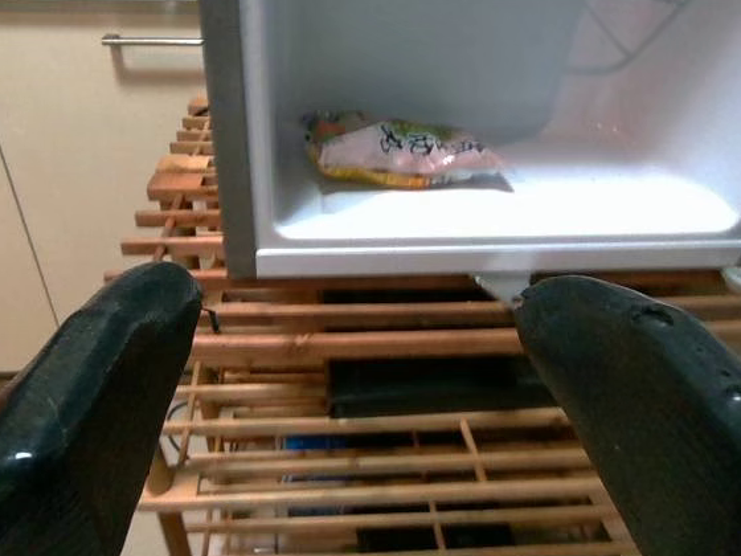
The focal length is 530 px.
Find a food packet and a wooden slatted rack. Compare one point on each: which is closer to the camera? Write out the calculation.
Food packet: pixel (396, 154), depth ≈ 43.2 cm
Wooden slatted rack: pixel (470, 466), depth ≈ 48.1 cm
Compare the depths: 43.2 < 48.1
Closer to the camera: food packet
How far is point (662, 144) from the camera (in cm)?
47.8
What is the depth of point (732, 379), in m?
0.062
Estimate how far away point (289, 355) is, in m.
0.353
